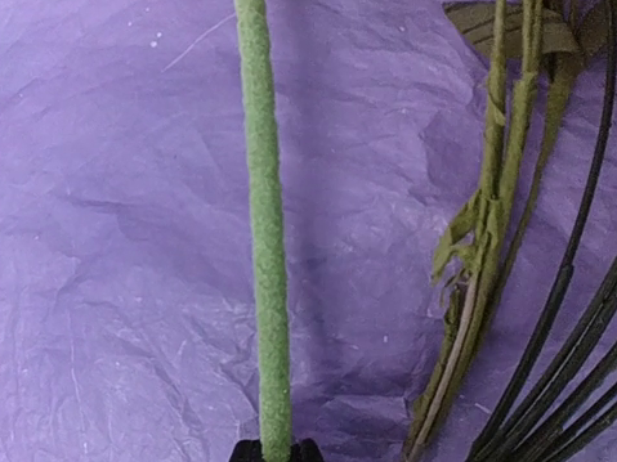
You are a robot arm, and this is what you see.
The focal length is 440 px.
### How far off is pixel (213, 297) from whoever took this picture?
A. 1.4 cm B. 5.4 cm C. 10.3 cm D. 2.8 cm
C.

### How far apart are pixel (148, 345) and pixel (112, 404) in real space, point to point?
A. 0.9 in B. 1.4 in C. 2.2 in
A.

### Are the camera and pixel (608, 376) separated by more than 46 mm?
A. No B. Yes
B.

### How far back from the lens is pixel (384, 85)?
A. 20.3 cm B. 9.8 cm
B.

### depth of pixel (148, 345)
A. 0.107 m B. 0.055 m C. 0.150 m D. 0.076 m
A.

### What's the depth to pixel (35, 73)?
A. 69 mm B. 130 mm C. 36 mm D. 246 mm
B.

